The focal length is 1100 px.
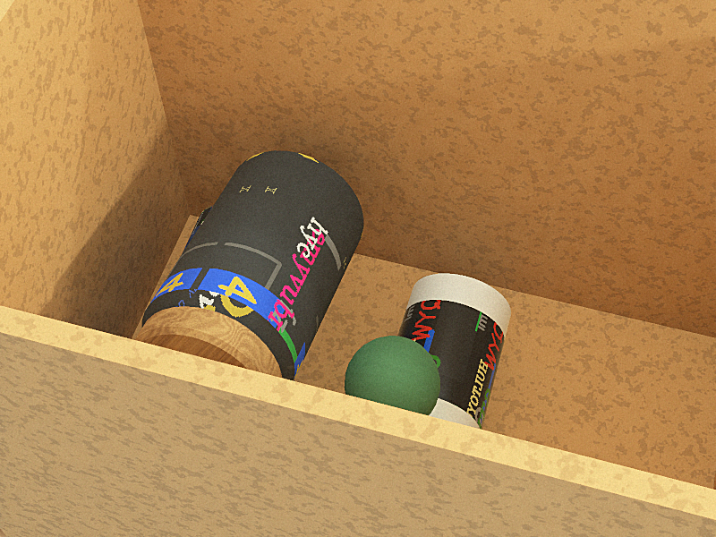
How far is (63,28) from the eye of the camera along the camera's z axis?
407 mm

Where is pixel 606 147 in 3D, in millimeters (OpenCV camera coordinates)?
(102, -50, 453)

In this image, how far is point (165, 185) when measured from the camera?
1.784ft

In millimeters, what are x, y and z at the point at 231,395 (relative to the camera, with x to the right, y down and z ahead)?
(-33, 33, 287)

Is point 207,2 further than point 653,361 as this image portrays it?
No

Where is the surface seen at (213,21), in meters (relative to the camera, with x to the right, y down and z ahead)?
(-0.060, -0.103, 0.460)

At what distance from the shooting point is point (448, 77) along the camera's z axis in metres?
0.45

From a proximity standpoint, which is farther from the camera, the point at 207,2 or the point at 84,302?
the point at 84,302

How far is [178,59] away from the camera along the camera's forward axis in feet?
1.60

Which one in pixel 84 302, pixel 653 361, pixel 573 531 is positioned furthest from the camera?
pixel 653 361

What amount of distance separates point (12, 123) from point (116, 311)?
0.498 feet

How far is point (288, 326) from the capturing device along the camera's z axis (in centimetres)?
41.8

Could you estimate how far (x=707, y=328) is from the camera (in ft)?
1.76

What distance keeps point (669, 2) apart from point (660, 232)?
0.430ft

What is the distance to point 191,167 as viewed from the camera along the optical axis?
0.55 m

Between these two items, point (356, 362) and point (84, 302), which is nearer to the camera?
point (356, 362)

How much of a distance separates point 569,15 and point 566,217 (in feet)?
0.39

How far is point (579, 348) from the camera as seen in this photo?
539 mm

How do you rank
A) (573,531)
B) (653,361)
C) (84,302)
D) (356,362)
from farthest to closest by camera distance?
(653,361) → (84,302) → (356,362) → (573,531)

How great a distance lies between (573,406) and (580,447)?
0.83 inches

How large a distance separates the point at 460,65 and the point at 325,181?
7.5cm

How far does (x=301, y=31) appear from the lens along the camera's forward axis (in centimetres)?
45.0

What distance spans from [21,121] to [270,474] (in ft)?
0.53
